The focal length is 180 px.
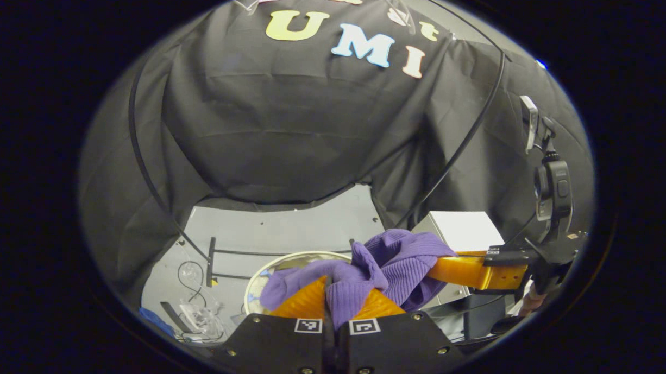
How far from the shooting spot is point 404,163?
4.064 feet

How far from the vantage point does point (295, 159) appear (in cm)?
99.4

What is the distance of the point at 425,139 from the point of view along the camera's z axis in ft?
3.497

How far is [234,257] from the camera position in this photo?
0.800 m

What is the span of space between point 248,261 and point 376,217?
0.957 metres

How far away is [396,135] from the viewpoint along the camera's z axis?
1028mm

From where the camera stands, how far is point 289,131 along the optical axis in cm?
85.8

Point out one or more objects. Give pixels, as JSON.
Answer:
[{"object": "purple sweater", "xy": [387, 266]}]

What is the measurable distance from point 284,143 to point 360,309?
93.9 cm

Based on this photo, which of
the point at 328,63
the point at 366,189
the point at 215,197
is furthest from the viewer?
the point at 366,189

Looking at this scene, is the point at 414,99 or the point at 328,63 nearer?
the point at 328,63

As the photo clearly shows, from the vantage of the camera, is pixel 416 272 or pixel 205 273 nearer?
pixel 416 272

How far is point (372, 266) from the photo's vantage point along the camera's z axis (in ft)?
0.384

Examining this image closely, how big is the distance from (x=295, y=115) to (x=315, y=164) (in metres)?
0.365

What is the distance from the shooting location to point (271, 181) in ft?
3.479

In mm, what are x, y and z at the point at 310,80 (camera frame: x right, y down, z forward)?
(-106, -578, 673)

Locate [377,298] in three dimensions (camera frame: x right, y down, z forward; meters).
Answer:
(0.029, 0.082, 0.088)

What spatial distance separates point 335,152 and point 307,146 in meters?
0.179
